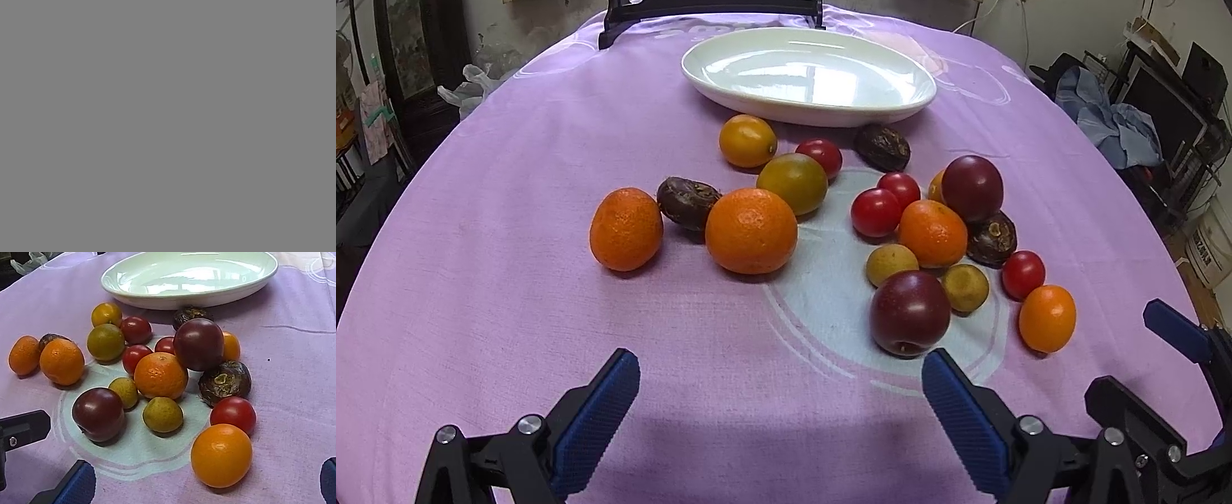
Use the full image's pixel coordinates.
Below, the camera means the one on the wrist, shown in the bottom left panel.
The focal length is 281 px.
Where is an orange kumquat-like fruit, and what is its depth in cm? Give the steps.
Location: (220, 455)
Opposite edges: (221, 423), (221, 489)
Apparent span = 489 - 423 = 66 px
True span ≈ 3.9 cm
Distance = focal length · true span / apparent span = 281 · 3.9 / 66 = 16.6 cm
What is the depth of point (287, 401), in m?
0.22
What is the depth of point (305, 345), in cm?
27.6
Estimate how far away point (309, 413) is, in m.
0.21
